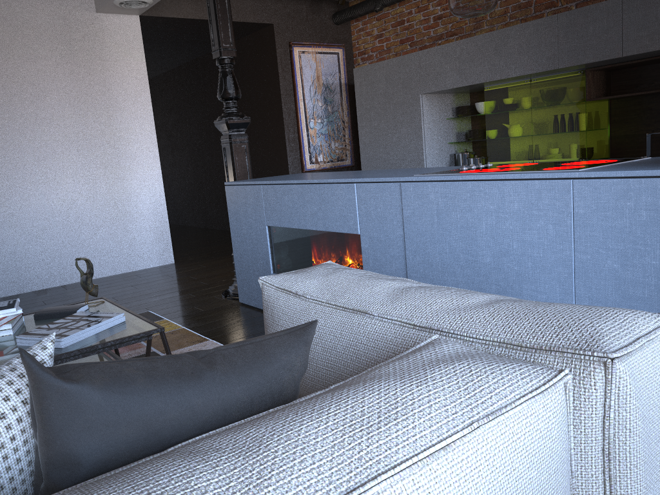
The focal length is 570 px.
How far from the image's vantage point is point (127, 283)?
199 inches

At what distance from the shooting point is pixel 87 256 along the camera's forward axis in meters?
5.35

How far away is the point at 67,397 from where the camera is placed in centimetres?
69

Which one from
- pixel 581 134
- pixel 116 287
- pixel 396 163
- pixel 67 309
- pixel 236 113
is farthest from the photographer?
pixel 396 163

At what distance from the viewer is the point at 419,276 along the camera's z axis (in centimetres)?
249

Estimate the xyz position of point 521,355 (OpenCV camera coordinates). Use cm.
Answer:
(32, 17, 95)

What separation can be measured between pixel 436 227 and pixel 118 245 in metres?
4.01

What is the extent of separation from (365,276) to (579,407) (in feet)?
2.26

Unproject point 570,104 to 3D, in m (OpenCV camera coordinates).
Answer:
(1.91, -1.17, 4.55)

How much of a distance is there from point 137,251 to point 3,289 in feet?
3.93

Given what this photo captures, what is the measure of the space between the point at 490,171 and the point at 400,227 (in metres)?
0.47

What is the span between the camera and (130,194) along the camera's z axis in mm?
5538

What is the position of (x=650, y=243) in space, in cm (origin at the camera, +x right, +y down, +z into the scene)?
(95, -2, 169)

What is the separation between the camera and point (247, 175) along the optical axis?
13.5 ft

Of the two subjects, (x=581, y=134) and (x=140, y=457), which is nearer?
(x=140, y=457)

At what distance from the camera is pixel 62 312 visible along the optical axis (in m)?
2.36

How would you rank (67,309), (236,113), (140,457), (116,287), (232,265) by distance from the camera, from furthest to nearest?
(232,265) > (116,287) > (236,113) > (67,309) > (140,457)

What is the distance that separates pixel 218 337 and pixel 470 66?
3178mm

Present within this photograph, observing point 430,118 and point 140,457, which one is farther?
point 430,118

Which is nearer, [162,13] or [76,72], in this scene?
[76,72]

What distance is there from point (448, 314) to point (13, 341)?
1694mm

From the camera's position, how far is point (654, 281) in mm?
1699

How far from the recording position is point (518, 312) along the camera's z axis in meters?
1.04
